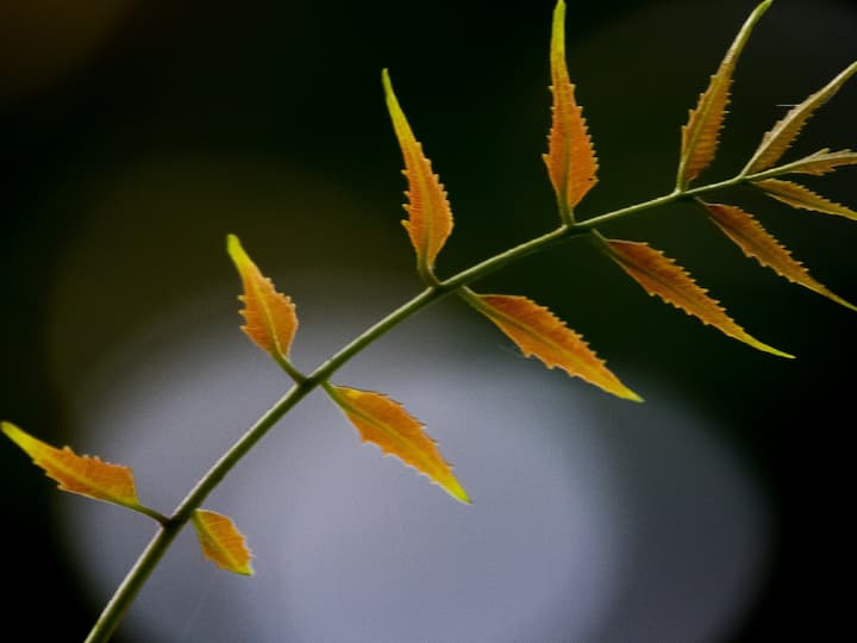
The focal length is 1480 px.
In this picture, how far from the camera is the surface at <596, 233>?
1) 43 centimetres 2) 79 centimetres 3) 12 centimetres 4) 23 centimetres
4
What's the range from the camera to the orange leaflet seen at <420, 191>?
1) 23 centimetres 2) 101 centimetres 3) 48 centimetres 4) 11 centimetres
1
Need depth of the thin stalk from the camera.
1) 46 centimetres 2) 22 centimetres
2
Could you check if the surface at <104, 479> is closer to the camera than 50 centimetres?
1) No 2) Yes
2
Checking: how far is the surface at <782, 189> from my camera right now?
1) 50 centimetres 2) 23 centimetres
2
